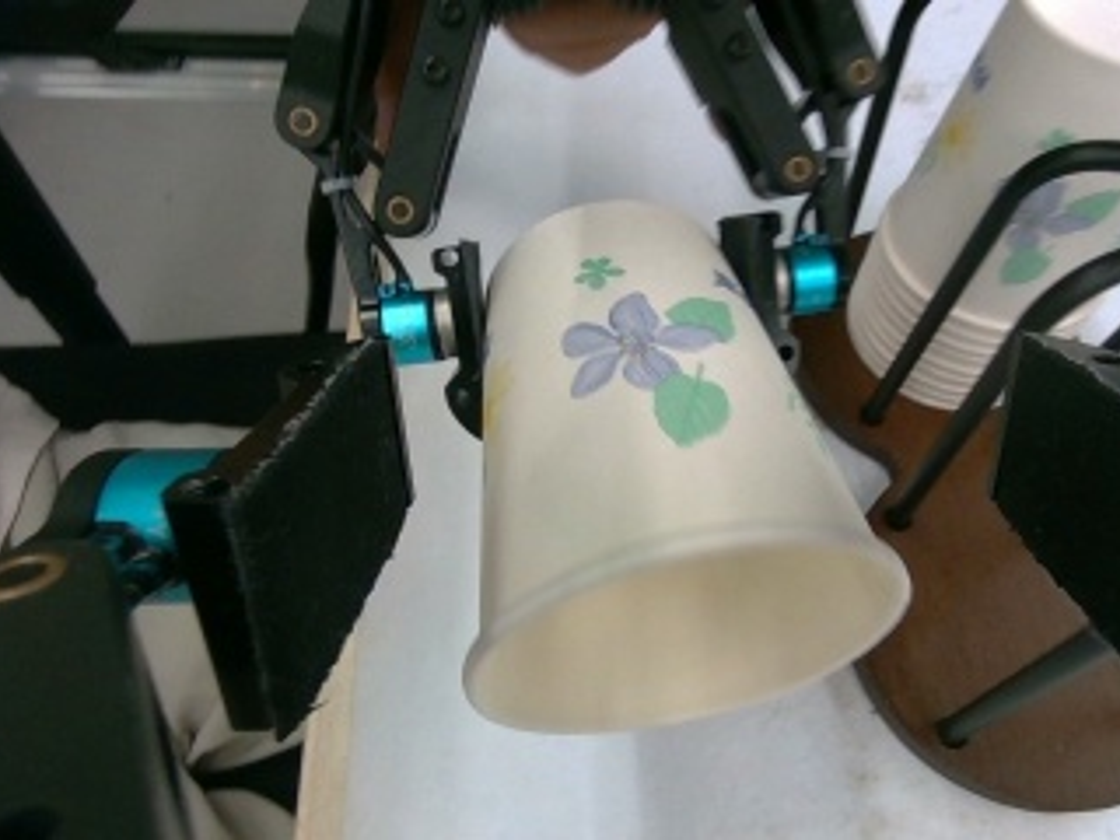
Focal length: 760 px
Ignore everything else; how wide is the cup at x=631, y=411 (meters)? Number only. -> 0.053
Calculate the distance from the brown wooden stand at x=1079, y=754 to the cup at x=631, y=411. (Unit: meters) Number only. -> 0.181
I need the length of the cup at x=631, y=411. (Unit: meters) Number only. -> 0.084
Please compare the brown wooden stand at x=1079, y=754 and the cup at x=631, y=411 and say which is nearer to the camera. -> cup
